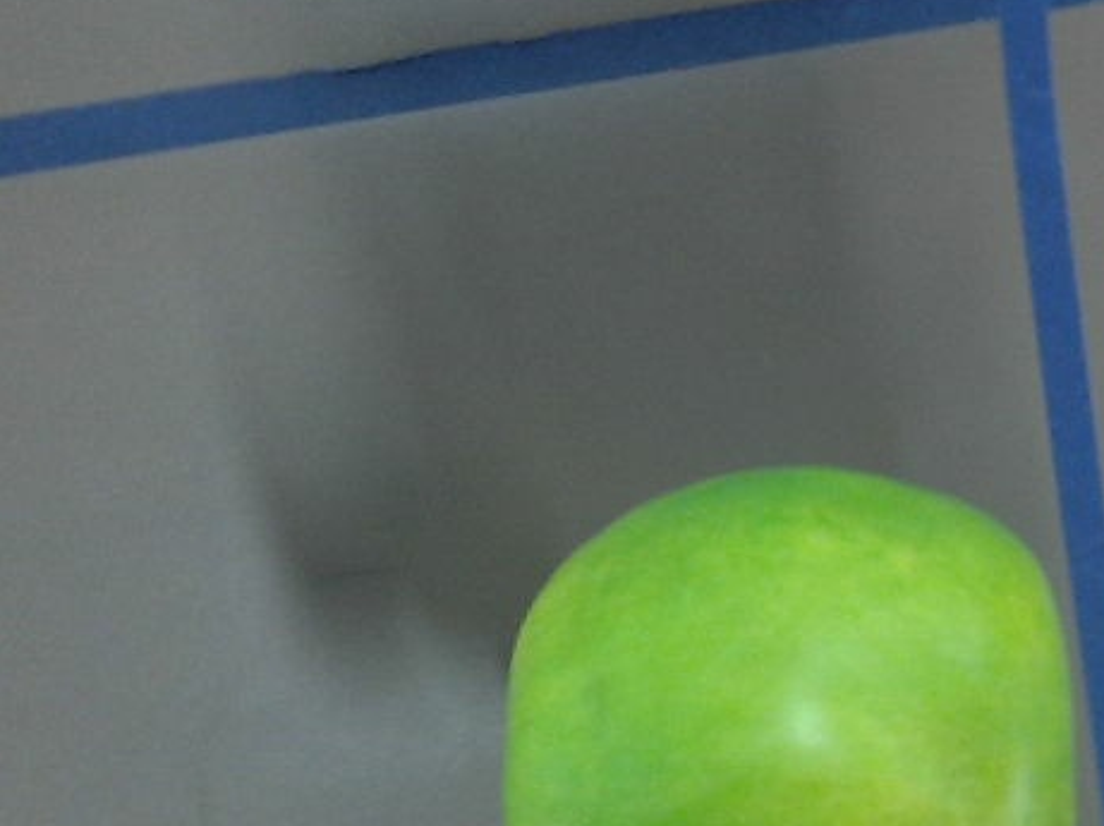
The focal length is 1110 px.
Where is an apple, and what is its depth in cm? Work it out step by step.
Location: (791, 762)
Endpoints: (508, 761), (1071, 761)
Apparent size = 1071 − 508 = 563 px
Actual size ≈ 7.1 cm
Depth = focal length × actual size / apparent size = 1110 × 7.1 / 563 = 14.0 cm
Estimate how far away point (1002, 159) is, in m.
0.22
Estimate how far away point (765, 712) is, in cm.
12.9
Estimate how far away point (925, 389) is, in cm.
21.8
